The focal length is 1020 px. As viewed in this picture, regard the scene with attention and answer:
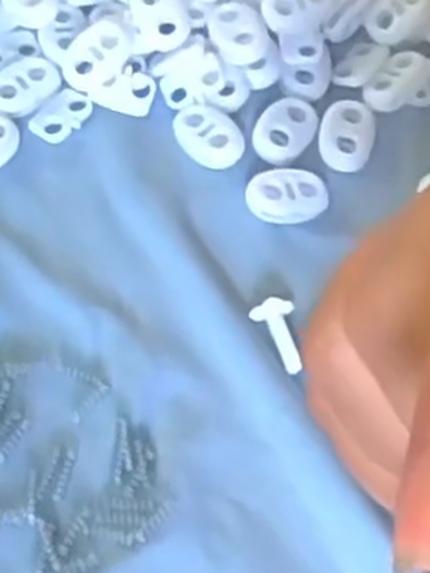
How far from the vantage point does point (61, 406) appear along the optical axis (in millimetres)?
245

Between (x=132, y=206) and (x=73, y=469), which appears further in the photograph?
(x=132, y=206)

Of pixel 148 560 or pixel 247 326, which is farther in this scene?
pixel 247 326

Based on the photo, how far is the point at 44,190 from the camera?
0.892 feet

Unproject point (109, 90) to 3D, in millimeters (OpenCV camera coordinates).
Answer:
(-29, -55, 281)

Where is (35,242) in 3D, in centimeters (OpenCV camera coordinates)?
(-4.7, -1.1, 26.4)

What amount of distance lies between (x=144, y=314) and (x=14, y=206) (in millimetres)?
46

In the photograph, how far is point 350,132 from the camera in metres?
0.283

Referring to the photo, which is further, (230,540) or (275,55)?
(275,55)

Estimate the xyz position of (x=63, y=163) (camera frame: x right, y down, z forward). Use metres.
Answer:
(-0.042, -0.034, 0.276)

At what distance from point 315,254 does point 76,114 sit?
0.076 m

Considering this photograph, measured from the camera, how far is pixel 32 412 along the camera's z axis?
243mm

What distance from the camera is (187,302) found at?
0.260 meters

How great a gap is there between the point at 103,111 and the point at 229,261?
0.056 meters

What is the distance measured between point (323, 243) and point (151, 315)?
5.0cm

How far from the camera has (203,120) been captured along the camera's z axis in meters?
0.278

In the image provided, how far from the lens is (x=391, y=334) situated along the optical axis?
0.450 feet

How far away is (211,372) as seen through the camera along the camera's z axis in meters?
0.254

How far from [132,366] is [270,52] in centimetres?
9.9

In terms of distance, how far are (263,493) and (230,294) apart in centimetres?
5.0

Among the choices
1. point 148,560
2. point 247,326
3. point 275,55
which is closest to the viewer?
point 148,560

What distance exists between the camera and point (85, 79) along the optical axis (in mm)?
280

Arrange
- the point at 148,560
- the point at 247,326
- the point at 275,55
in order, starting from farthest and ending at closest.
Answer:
the point at 275,55 > the point at 247,326 > the point at 148,560
